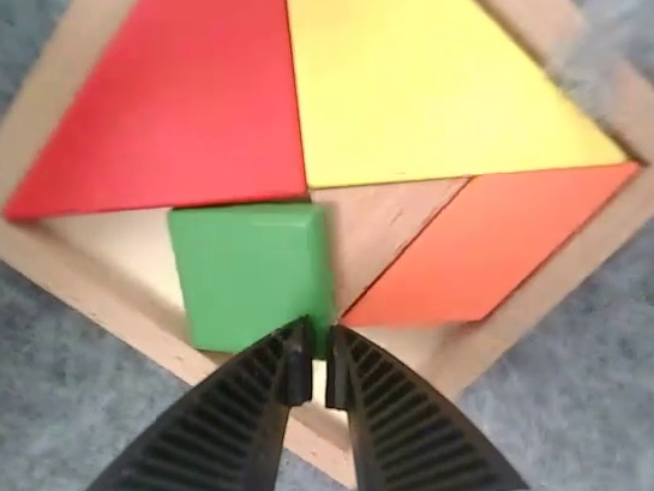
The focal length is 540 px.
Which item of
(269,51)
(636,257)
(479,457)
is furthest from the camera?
(636,257)

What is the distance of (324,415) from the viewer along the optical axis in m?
0.14

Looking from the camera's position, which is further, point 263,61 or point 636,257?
point 636,257

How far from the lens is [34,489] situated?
0.16 meters

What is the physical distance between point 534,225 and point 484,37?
0.04 meters

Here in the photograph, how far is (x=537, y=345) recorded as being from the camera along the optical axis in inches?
5.44

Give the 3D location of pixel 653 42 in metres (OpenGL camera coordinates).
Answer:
(0.070, 0.043, -0.112)

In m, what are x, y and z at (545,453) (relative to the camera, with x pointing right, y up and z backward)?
(0.061, -0.059, -0.149)

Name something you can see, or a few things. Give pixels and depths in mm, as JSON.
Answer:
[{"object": "green square", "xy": [246, 275], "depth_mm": 120}]

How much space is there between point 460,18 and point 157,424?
9.2 cm

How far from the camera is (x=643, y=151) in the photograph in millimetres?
111

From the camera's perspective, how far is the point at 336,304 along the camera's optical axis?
0.410ft

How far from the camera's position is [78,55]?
11.1 cm

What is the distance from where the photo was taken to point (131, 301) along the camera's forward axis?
0.430 ft

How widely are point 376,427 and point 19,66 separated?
4.17 inches

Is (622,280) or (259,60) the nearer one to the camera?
(259,60)

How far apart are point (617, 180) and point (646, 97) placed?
0.057 feet

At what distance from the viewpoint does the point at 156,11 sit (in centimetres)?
10.7
